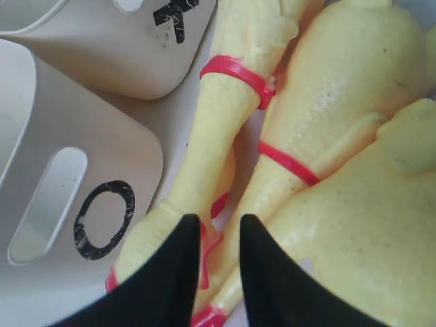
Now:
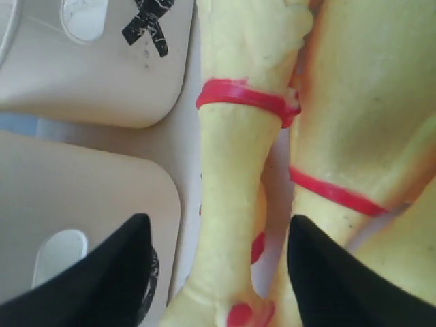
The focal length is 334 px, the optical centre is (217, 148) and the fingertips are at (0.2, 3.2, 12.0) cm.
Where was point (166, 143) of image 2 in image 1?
[162, 116]
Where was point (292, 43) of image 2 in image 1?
[279, 41]
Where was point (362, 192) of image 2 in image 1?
[305, 163]
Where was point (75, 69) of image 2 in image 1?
[111, 31]
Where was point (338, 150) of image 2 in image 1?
[296, 129]
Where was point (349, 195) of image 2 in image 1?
[296, 164]
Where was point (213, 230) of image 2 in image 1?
[191, 164]
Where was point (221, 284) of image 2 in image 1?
[188, 203]
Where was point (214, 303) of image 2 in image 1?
[180, 215]
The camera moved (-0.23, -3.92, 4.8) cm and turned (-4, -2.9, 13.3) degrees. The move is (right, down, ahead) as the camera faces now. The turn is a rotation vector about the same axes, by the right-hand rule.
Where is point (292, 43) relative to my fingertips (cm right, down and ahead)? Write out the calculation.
In image 1: (279, 41)
Lens distortion: small
Without the rotation = (279, 41) rotated by (4, 2.9, -13.3) degrees = (268, 0)
Parallax in y = 0 - 43 = -43 px
Pixels from centre = 0 - 148 = -148 px
Depth = (focal length × move down - pixels from centre × move ahead) / parallax = (334 × (-3.92) - (-148) × 4.8) / (-43) = (-1309.28 - (-710.4)) / (-43) = -598.88 / (-43) = 13.9 cm
Right of the camera = (x - centre x) × depth / focal length = (292 - 217) × 13.9 / 334 = 3.1 cm
Down from the camera = (y - centre y) × depth / focal length = (43 - 148) × 13.9 / 334 = -4.4 cm
From the fingertips = (right, down, depth) - fingertips = (3.1, -4.4, 13.9) - (0.2, 3.2, 12.0) = (2.9, -7.6, 1.9) cm
Between the fingers? no
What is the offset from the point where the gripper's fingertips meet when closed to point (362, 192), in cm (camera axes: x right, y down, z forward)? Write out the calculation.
In image 1: (305, 163)
Lens distortion: small
Without the rotation = (305, 163) rotated by (4, 2.9, -13.3) degrees = (322, 117)
Parallax in y = 117 - 192 = -75 px
Pixels from centre = 117 - 148 = -31 px
Depth = (focal length × move down - pixels from centre × move ahead) / parallax = (334 × (-3.92) - (-31) × 4.8) / (-75) = (-1309.28 - (-148.8)) / (-75) = -1160.48 / (-75) = 15.5 cm
Right of the camera = (x - centre x) × depth / focal length = (362 - 217) × 15.5 / 334 = 6.7 cm
Down from the camera = (y - centre y) × depth / focal length = (192 - 148) × 15.5 / 334 = 2.0 cm
From the fingertips = (right, down, depth) - fingertips = (6.7, 2.0, 15.5) - (0.2, 3.2, 12.0) = (6.5, -1.2, 3.5) cm
Between the fingers? no
